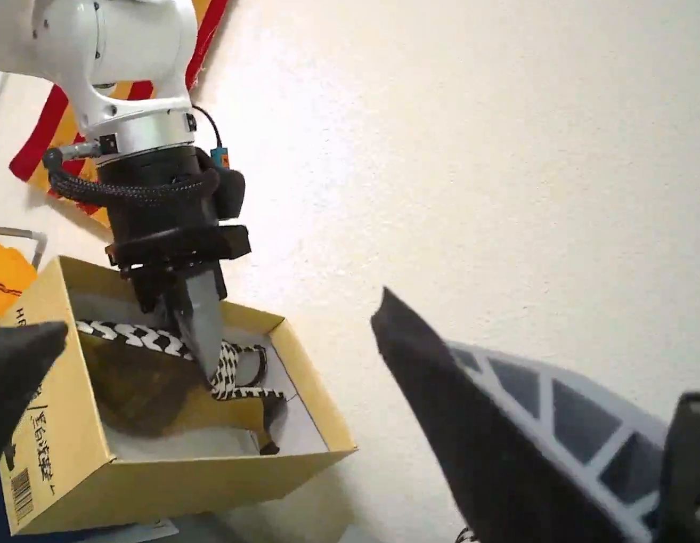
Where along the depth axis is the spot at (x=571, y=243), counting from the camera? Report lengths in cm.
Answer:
52
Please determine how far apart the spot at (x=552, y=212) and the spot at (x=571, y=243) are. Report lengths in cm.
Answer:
3
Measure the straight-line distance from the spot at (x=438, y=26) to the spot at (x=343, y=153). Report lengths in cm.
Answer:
18
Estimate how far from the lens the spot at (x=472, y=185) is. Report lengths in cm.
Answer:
56
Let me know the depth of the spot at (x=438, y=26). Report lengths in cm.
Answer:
59
